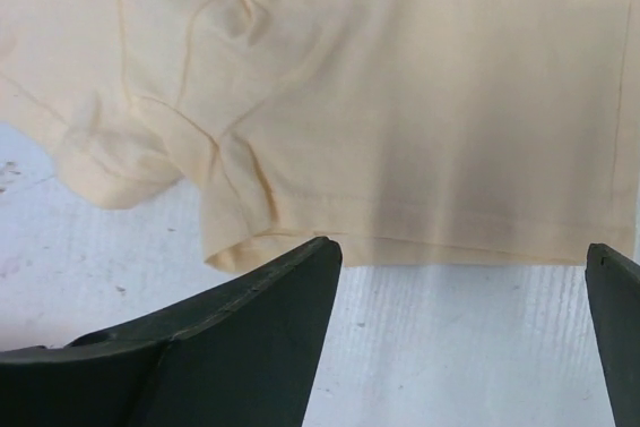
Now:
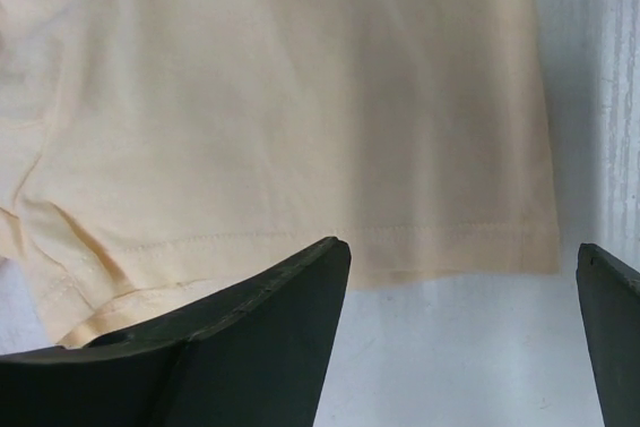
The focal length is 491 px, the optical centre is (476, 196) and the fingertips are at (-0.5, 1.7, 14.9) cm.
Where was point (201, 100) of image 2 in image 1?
[401, 93]
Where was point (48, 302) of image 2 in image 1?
[215, 221]
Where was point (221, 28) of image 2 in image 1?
[436, 50]
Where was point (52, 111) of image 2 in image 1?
[291, 74]
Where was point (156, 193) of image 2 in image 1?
[338, 153]
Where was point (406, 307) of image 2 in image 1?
[498, 286]
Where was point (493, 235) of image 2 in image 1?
[573, 235]
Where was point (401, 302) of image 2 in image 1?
[495, 282]
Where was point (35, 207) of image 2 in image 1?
[237, 141]
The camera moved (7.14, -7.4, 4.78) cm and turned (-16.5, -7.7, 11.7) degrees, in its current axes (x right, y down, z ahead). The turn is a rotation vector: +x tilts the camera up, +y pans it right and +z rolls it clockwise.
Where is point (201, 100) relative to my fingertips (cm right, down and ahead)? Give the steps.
Match in image 1: (401, 93)
Lens distortion: small
Corrected for the turn = (401, 93) rotated by (16.5, 7.7, -11.7) degrees = (427, -52)
Parallax in x = 427 - 201 = 226 px
Pixels from centre = 427 - 476 = -49 px
Depth = (focal length * move right - pixels from centre * move ahead) / parallax = (491 * 7.14 - (-49) * 4.78) / 226 = (3505.74 - (-234.22)) / 226 = 3739.96 / 226 = 16.5 cm
Right of the camera = (x - centre x) * depth / focal length = (201 - 476) * 16.5 / 491 = -9.2 cm
Down from the camera = (y - centre y) * depth / focal length = (100 - 196) * 16.5 / 491 = -3.2 cm
From the fingertips = (right, down, depth) - fingertips = (-9.2, -3.2, 16.5) - (-0.5, 1.7, 14.9) = (-8.7, -4.9, 1.6) cm
Between the fingers? no
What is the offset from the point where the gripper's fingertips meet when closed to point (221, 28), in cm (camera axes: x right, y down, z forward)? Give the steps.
Match in image 1: (436, 50)
Lens distortion: small
Corrected for the turn = (436, 50) rotated by (16.5, 7.7, -11.7) degrees = (453, -115)
Parallax in x = 453 - 221 = 232 px
Pixels from centre = 453 - 476 = -23 px
Depth = (focal length * move right - pixels from centre * move ahead) / parallax = (491 * 7.14 - (-23) * 4.78) / 232 = (3505.74 - (-109.94)) / 232 = 3615.68 / 232 = 15.6 cm
Right of the camera = (x - centre x) * depth / focal length = (221 - 476) * 15.6 / 491 = -8.1 cm
Down from the camera = (y - centre y) * depth / focal length = (28 - 196) * 15.6 / 491 = -5.3 cm
From the fingertips = (right, down, depth) - fingertips = (-8.1, -5.3, 15.6) - (-0.5, 1.7, 14.9) = (-7.6, -7.0, 0.7) cm
Between the fingers? no
